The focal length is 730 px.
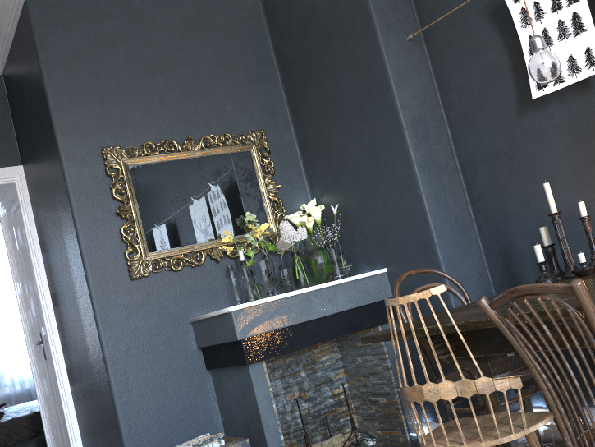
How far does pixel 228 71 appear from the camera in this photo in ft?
15.3

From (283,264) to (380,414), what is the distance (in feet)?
3.54

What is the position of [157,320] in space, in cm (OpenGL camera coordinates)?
(-78, -54, -413)

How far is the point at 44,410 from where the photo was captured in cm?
569

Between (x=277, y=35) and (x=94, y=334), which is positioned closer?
(x=94, y=334)

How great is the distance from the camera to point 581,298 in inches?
59.9

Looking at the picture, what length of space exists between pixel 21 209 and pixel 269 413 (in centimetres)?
240

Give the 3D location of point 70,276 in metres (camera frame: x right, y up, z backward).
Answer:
(-1.32, -0.31, -4.33)

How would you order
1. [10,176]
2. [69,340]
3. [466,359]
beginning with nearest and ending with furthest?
[466,359]
[69,340]
[10,176]

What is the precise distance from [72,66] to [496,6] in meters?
2.37

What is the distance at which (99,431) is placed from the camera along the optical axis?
14.2ft

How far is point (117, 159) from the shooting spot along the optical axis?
165 inches

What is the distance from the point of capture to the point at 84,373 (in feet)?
14.5

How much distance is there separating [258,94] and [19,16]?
1489mm

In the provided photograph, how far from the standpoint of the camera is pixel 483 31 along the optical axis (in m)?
3.61

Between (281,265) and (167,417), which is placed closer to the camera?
(167,417)

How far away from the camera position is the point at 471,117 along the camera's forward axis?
379cm

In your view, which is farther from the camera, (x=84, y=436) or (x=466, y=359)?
(x=84, y=436)

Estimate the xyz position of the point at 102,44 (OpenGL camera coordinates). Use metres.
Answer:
(-1.15, 1.05, -4.32)

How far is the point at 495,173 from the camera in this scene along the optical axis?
12.2 feet

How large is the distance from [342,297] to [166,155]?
1.34 m

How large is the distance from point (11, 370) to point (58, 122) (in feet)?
18.9

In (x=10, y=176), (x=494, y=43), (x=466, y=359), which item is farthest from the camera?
(x=10, y=176)
